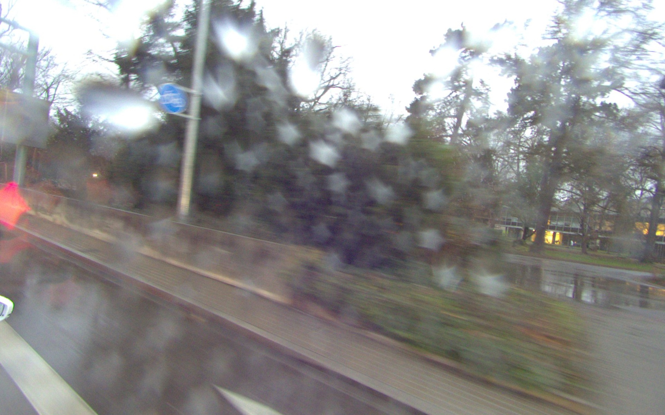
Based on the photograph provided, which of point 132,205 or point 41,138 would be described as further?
point 41,138

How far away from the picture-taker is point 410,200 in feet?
18.0

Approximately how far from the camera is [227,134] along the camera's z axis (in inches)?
379

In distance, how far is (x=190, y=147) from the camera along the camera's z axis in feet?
25.1

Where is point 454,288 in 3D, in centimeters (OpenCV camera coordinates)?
(218, 124, 617)

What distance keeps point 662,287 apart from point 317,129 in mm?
16611

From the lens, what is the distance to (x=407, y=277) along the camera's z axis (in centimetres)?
496

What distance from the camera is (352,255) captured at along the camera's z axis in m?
5.96

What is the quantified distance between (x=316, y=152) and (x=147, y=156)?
801 cm

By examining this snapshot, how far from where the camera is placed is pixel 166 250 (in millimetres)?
6789

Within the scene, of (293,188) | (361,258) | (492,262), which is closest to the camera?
(361,258)

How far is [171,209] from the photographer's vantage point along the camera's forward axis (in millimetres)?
9812

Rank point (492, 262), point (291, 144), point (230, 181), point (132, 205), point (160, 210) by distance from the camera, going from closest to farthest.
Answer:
1. point (291, 144)
2. point (492, 262)
3. point (230, 181)
4. point (160, 210)
5. point (132, 205)

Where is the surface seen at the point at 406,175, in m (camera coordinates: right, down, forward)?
(1.23, -0.68, 5.83)

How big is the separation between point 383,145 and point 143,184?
8.84 meters

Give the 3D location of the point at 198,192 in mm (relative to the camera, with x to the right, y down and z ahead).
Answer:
(-3587, -615, 9039)

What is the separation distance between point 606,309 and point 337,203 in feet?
22.2

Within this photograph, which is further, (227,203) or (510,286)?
(227,203)

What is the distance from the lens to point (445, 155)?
20.9 ft

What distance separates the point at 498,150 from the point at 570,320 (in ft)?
11.4

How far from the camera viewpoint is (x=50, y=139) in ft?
54.4

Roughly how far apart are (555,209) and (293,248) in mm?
27278

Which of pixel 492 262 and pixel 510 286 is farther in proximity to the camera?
pixel 492 262
